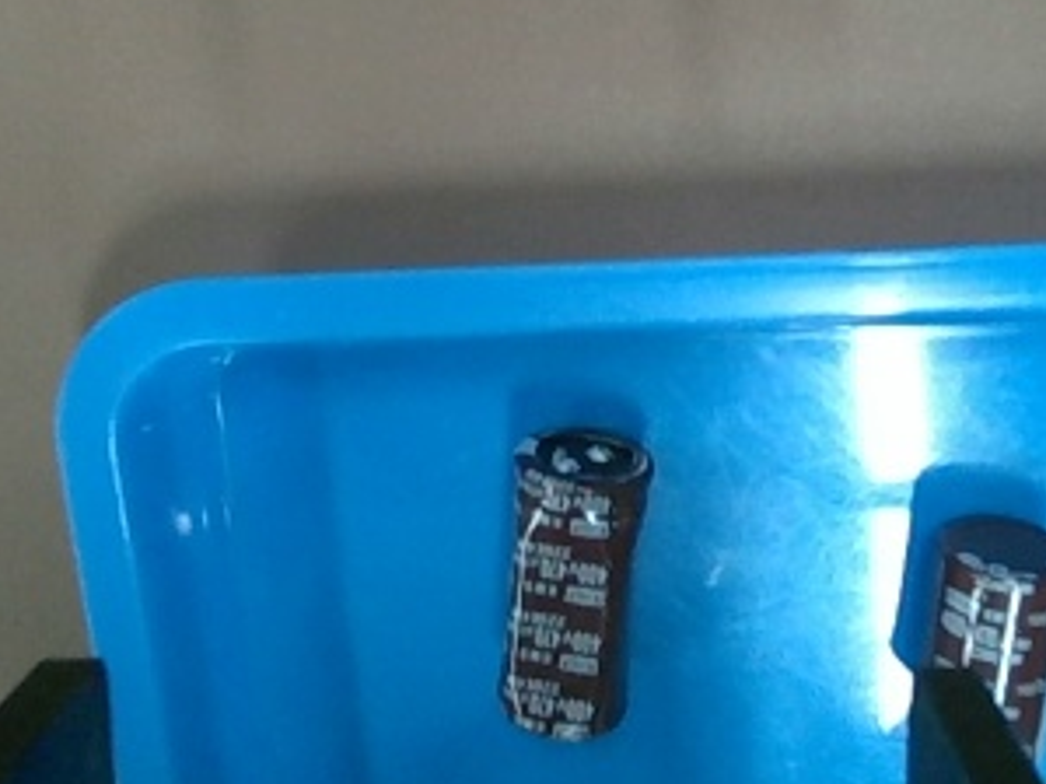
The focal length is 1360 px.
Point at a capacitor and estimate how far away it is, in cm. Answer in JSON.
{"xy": [578, 481], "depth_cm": 27.6}
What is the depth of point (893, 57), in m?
0.280
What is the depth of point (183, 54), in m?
0.291
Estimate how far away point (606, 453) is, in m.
0.290
